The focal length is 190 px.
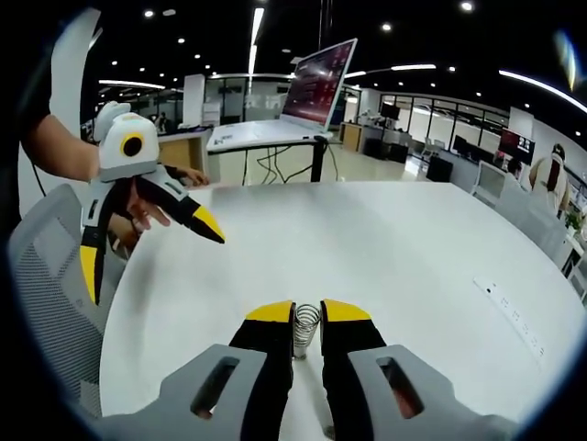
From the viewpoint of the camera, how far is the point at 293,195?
47.7 cm

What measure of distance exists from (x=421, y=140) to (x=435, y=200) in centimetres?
578.3

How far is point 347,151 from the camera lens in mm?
4961

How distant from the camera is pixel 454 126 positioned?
381.4 centimetres

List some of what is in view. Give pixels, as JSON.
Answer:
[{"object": "spring", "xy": [304, 325]}]

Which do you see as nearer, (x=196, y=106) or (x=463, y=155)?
(x=463, y=155)

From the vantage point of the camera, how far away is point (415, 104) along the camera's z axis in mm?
4538

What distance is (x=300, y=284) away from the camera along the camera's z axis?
0.24m

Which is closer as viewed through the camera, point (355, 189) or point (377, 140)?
point (355, 189)

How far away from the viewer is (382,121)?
178.87 inches

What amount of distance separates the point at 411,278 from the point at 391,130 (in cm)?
536.6

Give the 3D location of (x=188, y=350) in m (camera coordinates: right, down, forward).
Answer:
(-0.117, 0.138, 0.140)

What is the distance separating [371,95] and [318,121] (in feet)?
21.19

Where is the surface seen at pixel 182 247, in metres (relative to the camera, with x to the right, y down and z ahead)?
(-0.195, 0.050, 0.276)

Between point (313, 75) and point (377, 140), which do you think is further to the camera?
point (377, 140)

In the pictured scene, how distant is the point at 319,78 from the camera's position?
0.40 m

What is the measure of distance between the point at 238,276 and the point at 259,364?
208mm

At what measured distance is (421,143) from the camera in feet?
15.49
